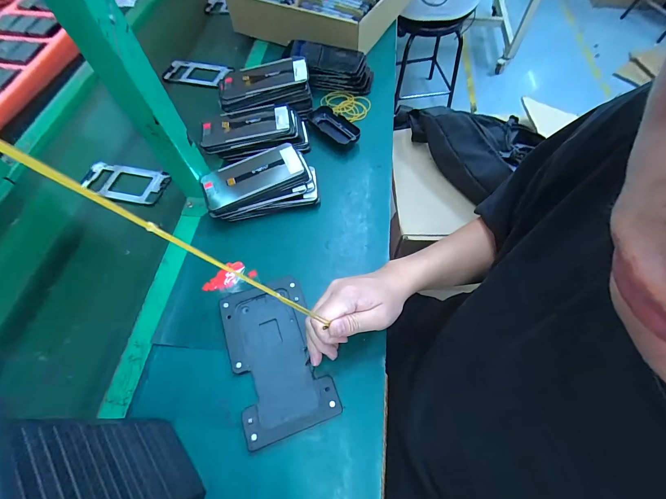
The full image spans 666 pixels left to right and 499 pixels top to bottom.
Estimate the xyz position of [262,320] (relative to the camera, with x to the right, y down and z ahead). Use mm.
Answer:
(-96, 97, 416)

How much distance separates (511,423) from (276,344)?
0.267m

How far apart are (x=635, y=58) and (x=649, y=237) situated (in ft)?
8.987

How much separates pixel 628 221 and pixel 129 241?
59.7cm

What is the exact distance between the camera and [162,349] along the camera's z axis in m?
0.406

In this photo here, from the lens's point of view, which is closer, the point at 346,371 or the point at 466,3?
the point at 346,371

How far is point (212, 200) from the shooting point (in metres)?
0.468

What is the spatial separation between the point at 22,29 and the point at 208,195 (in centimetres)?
69.1

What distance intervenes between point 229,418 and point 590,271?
38.5 centimetres

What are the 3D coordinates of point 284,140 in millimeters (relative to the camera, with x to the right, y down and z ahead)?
(-86, -193, 542)

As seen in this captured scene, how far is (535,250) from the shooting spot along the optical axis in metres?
0.272

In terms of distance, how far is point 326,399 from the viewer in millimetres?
361

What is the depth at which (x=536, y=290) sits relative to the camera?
26.3 cm

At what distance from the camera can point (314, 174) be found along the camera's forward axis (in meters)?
0.519

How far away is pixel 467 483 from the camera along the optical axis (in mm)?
322

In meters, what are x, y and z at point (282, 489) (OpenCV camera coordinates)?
(-0.055, 0.264, 0.336)

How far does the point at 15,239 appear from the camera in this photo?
52.7 centimetres

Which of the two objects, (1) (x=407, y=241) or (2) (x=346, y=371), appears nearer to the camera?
(2) (x=346, y=371)

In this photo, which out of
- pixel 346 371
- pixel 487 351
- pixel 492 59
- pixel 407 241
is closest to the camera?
pixel 487 351

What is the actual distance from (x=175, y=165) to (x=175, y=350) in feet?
0.879

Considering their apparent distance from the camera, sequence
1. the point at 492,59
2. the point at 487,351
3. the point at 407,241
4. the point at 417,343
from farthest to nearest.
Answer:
the point at 492,59 > the point at 407,241 > the point at 417,343 > the point at 487,351

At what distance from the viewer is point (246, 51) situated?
0.896 metres
